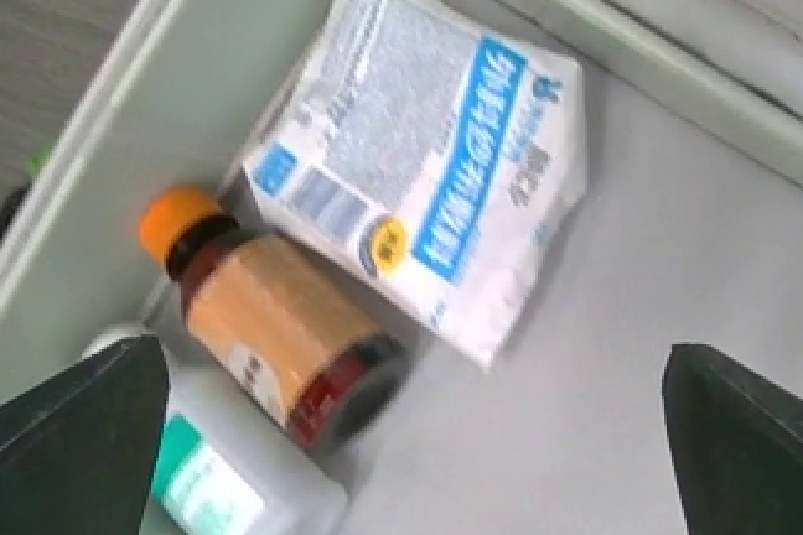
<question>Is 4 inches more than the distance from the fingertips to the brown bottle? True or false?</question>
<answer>false</answer>
